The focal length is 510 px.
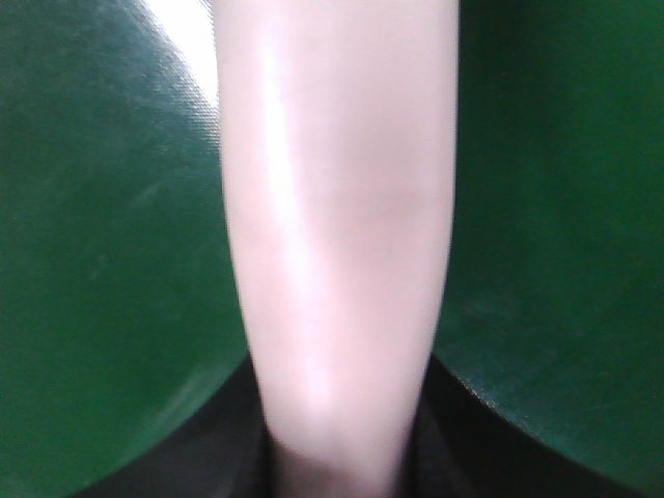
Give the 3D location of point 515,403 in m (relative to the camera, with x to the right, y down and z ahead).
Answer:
(0.063, 0.059, 0.179)

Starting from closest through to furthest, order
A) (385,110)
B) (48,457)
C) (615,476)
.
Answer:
(385,110), (615,476), (48,457)

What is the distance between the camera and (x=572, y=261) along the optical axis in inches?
6.50

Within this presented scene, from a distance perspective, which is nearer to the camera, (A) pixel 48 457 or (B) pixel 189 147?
(B) pixel 189 147

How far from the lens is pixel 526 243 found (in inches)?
6.53

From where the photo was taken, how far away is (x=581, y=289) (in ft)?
0.546

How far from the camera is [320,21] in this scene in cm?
7.2

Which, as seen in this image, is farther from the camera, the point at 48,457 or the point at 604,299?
the point at 48,457

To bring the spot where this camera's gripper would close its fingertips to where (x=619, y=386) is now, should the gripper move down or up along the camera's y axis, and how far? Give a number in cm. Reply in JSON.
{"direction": "down", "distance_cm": 2.1}

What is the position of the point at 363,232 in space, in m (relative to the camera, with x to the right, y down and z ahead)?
(0.005, 0.000, 0.080)

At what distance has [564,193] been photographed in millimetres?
161

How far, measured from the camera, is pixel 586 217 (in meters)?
0.161

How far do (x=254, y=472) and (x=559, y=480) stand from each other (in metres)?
0.038

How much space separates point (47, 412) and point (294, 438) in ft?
0.586

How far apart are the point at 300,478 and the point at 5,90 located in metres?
0.180

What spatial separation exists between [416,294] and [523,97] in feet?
0.324

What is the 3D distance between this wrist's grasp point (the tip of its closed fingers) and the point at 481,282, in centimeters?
7.2

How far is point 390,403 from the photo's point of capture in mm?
86

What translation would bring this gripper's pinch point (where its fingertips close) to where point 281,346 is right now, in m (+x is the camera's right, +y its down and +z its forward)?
(-0.008, -0.012, -0.037)

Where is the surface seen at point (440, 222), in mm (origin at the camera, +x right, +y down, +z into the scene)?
(18, -2, 85)

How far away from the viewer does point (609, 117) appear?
0.154 meters

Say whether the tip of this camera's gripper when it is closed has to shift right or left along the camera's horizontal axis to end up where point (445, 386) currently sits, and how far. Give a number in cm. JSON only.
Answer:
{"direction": "right", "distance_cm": 2.0}

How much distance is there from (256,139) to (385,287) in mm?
31

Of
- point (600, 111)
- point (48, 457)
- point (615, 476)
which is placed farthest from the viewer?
point (48, 457)

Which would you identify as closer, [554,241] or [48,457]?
[554,241]

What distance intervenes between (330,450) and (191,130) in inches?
4.83

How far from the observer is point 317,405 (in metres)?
0.084
